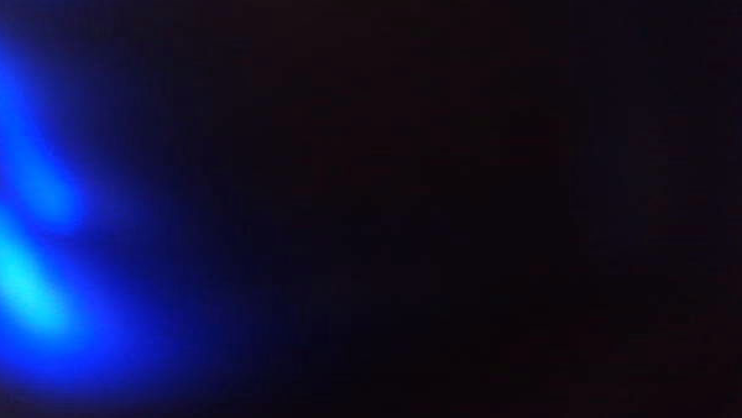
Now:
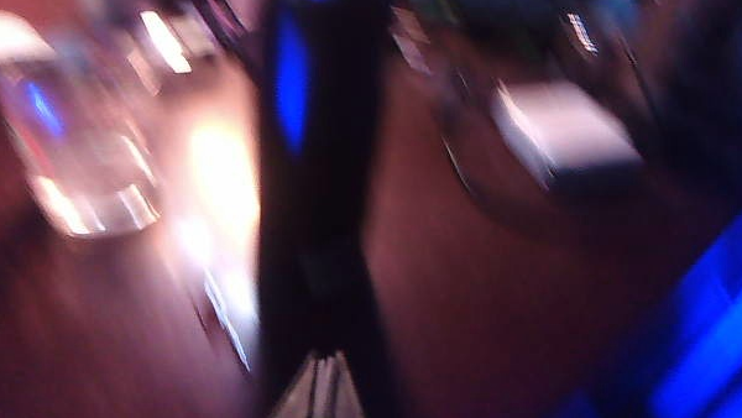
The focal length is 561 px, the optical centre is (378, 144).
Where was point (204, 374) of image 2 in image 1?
out of view
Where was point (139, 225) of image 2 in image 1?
out of view
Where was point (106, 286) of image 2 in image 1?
out of view
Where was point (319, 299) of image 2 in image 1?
out of view
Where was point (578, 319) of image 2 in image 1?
out of view
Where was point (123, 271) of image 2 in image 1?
out of view
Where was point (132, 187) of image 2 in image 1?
out of view
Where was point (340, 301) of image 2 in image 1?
out of view
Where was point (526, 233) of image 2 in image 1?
out of view
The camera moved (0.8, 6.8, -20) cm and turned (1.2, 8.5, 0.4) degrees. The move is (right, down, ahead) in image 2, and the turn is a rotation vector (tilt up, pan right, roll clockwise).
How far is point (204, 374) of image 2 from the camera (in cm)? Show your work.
Same point in image 1: out of view, so can't triangulate
Estimated depth: about 26.9 cm
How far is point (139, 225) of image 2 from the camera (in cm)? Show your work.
Same point in image 1: out of view, so can't triangulate
Estimated depth: about 34.5 cm
